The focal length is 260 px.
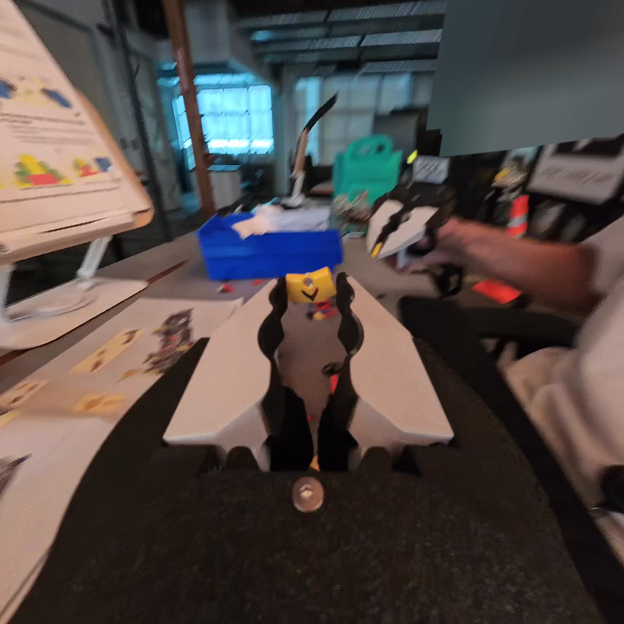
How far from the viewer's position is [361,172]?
1282mm

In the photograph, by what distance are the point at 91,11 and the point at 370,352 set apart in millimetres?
6055

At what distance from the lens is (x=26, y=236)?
32.0 centimetres

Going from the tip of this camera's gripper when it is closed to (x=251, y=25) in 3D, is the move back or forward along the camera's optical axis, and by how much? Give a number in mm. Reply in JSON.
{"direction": "forward", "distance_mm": 4211}

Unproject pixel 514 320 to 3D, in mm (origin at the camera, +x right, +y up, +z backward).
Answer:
(350, -15, -452)

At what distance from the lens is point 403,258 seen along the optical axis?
0.317m

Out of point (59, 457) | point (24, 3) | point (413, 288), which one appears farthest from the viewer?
point (24, 3)

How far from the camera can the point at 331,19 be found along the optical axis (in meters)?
4.139

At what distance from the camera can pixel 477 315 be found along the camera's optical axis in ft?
1.513

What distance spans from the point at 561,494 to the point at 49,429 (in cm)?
40.4

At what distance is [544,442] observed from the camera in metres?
0.219

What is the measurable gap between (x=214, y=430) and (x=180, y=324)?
384 mm

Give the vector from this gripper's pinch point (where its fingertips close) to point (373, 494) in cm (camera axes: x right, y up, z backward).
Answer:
(1.2, -4.9, 10.3)

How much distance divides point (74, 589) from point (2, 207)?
46.2 centimetres

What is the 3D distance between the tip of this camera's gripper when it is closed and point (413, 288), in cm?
43.6

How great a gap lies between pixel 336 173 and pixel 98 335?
1.356 metres

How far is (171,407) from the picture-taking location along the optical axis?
0.070 metres

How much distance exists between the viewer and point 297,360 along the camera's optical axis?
33.7cm

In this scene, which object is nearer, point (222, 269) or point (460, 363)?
point (460, 363)

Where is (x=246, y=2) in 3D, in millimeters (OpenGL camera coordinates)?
(-1043, 4960, -4190)

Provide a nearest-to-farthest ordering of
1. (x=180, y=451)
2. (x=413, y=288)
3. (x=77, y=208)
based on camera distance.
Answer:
(x=180, y=451) → (x=77, y=208) → (x=413, y=288)

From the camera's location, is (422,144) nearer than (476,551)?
No

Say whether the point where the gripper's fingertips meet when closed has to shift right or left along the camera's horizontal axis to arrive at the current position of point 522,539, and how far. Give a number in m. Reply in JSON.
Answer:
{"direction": "right", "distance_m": 0.038}

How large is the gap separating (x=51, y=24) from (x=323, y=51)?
4.043 m

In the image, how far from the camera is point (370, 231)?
0.293 meters

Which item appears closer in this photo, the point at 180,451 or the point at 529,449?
the point at 180,451

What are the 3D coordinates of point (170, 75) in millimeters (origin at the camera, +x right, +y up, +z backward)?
(-2693, 4509, -4992)
